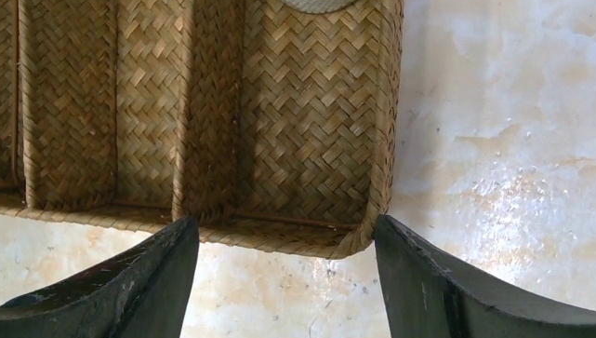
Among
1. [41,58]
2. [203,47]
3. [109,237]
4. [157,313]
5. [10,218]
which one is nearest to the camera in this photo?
[157,313]

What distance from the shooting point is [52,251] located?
0.901ft

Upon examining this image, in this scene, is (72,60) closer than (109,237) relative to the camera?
Yes

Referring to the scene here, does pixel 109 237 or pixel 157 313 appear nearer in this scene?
pixel 157 313

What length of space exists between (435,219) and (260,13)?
0.471 feet

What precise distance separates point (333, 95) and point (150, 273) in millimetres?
142

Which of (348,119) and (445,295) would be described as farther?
(348,119)

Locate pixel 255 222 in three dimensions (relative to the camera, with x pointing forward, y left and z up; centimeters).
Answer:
(21.8, 2.3, -2.9)

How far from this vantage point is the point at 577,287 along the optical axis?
18.7cm

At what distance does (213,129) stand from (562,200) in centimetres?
16.9

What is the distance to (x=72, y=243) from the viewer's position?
0.269 metres

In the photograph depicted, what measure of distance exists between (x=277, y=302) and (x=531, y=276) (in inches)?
5.20

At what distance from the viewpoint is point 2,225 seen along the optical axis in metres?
0.286

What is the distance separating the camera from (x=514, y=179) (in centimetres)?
19.2

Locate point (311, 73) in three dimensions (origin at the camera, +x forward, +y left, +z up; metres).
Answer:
(0.214, -0.007, 0.051)

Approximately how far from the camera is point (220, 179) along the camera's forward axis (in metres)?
0.209

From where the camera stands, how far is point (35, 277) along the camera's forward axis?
0.920ft

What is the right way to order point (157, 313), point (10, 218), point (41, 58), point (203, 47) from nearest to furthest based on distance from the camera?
point (157, 313), point (203, 47), point (41, 58), point (10, 218)

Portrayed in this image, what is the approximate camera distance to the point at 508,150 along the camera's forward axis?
192 mm

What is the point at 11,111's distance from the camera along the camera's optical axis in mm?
265

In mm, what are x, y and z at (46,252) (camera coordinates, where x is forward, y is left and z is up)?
(276, 174, -58)

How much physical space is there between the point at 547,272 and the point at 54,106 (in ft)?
0.851

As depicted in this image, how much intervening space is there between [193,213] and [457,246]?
130 millimetres
